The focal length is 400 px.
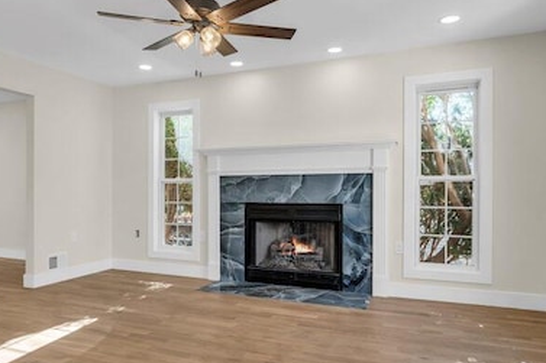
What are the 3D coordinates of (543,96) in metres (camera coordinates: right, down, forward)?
(2.54, -0.80, 4.13)

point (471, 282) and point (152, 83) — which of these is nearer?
point (471, 282)

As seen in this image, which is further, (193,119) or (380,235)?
(193,119)

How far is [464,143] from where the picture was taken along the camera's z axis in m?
4.45

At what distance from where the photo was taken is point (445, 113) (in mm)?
4516

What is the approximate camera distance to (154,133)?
18.1ft

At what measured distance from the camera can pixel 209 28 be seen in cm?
275

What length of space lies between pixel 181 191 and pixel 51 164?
1682 mm

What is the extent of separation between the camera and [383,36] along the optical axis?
4101 millimetres

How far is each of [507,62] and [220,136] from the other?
316 cm

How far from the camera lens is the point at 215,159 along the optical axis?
16.8 feet

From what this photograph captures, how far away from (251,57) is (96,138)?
2.54m

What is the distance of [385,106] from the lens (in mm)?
4566

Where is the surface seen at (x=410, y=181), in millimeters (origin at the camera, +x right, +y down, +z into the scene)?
(1432, 9, 4444)

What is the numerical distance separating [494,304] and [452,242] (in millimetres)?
698

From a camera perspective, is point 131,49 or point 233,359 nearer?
point 233,359

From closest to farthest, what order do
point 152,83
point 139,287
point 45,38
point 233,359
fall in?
point 233,359 < point 45,38 < point 139,287 < point 152,83

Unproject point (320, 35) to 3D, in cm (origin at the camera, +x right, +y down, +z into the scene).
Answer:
(44, -140, 400)

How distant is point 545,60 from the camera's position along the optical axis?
4134 mm

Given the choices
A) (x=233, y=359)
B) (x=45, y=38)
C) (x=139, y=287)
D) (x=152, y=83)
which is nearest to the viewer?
(x=233, y=359)

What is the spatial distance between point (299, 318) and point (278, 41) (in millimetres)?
2675

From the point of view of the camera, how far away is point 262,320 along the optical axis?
3540 millimetres

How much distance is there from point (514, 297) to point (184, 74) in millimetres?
4400
